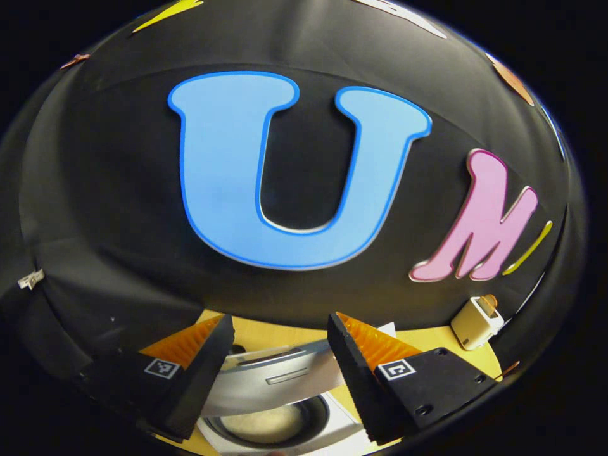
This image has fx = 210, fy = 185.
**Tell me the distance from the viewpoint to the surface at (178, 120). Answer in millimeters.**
196 mm

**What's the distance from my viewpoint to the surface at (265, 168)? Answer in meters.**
0.243 m

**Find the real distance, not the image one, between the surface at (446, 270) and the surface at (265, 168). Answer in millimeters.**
419 mm

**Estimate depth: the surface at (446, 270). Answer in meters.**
0.353 m

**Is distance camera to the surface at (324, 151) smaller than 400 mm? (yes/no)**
Yes

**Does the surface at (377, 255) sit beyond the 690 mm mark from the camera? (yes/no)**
No

